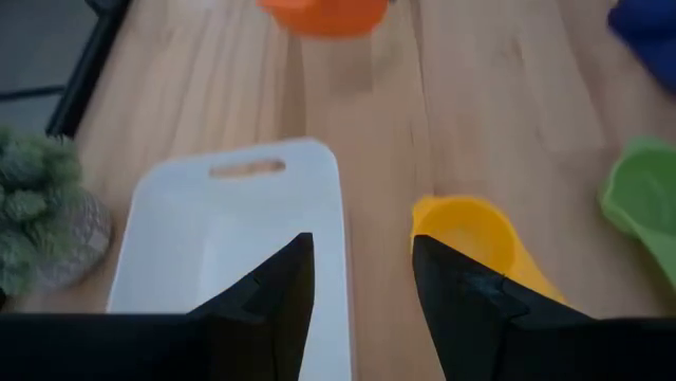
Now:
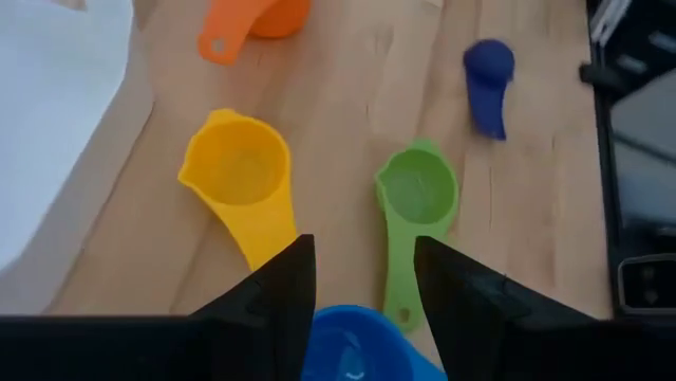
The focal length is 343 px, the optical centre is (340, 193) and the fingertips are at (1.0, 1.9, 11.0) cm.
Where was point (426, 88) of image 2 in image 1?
[585, 79]
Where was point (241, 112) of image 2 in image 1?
[436, 194]
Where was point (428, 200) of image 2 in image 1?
[672, 201]
